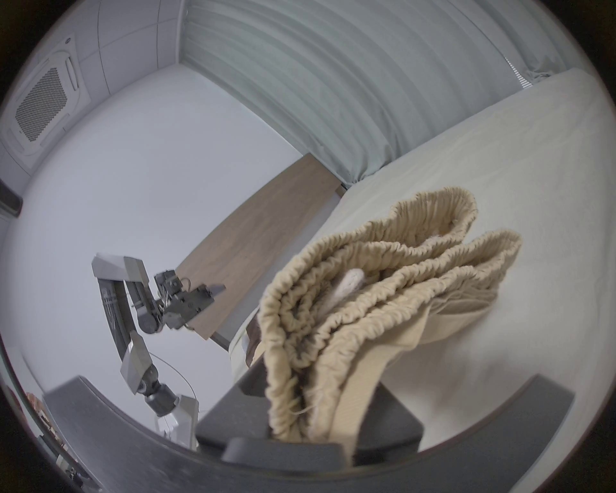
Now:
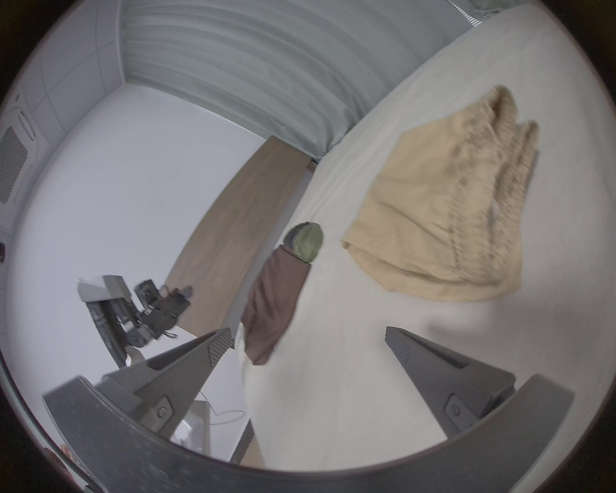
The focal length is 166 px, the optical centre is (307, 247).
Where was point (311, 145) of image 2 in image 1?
[344, 170]
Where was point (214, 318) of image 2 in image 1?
[216, 317]
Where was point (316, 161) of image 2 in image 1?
[345, 187]
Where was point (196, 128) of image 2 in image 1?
[238, 128]
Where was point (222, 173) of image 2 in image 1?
[254, 178]
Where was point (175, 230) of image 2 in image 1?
[197, 222]
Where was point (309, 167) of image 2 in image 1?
[338, 191]
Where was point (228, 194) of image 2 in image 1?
[256, 199]
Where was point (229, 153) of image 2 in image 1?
[265, 160]
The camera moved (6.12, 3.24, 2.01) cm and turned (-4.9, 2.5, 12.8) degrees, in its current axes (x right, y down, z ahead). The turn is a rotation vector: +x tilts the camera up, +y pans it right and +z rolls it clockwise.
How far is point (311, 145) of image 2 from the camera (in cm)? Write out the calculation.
In image 1: (344, 170)
Lens distortion: too large to triangulate
Estimated depth ≈ 121.6 cm
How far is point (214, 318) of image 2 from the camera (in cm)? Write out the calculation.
In image 1: (216, 317)
Lens distortion: too large to triangulate
Estimated depth ≈ 79.2 cm
